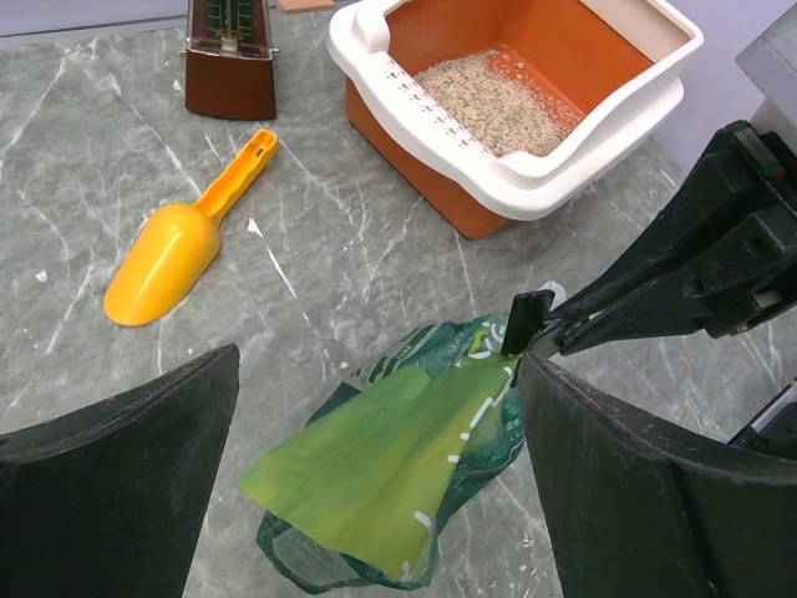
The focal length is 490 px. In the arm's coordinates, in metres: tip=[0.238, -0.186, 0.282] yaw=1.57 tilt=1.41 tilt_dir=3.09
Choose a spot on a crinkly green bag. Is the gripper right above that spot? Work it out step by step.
Crinkly green bag: at (361, 491)
Spot straight below the gripper: (318, 452)
Error right in the image ~ 0.019 m
Error up in the image ~ -0.022 m
Image right, in the arm's axes = (cos(yaw), sin(yaw)) = (cos(1.57), sin(1.57)) = (0.001, 1.000)
Image up, in the arm's axes = (-sin(yaw), cos(yaw)) = (-1.000, 0.001)
Move = error right * image right + error up * image up = 0.019 * (0.001, 1.000) + (-0.022) * (-1.000, 0.001) = (0.022, 0.019) m
Target = tip + move = (0.238, -0.186) + (0.022, 0.019) = (0.260, -0.167) m
Distance to move = sqrt(0.022**2 + 0.019**2) = 0.029 m
Lined up (within 0.02 m)? 0.029 >= 0.02, so no
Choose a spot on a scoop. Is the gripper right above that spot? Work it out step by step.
Scoop: at (178, 243)
Spot straight below the gripper: (318, 452)
Error right in the image ~ -0.119 m
Error up in the image ~ 0.183 m
Image right, in the arm's axes = (cos(yaw), sin(yaw)) = (cos(1.57), sin(1.57)) = (0.001, 1.000)
Image up, in the arm's axes = (-sin(yaw), cos(yaw)) = (-1.000, 0.001)
Move = error right * image right + error up * image up = -0.119 * (0.001, 1.000) + 0.183 * (-1.000, 0.001) = (-0.183, -0.119) m
Target = tip + move = (0.238, -0.186) + (-0.183, -0.119) = (0.055, -0.305) m
Distance to move = sqrt((-0.183)**2 + (-0.119)**2) = 0.218 m
Lined up (within 0.02 m)? 0.218 >= 0.02, so no
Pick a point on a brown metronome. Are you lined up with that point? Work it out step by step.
Brown metronome: at (228, 44)
Spot straight below the gripper: (318, 452)
Error right in the image ~ -0.115 m
Error up in the image ~ 0.385 m
Image right, in the arm's axes = (cos(yaw), sin(yaw)) = (cos(1.57), sin(1.57)) = (0.001, 1.000)
Image up, in the arm's axes = (-sin(yaw), cos(yaw)) = (-1.000, 0.001)
Move = error right * image right + error up * image up = -0.115 * (0.001, 1.000) + 0.385 * (-1.000, 0.001) = (-0.385, -0.115) m
Target = tip + move = (0.238, -0.186) + (-0.385, -0.115) = (-0.147, -0.301) m
Distance to move = sqrt((-0.385)**2 + (-0.115)**2) = 0.402 m
Lined up (within 0.02 m)? 0.402 >= 0.02, so no
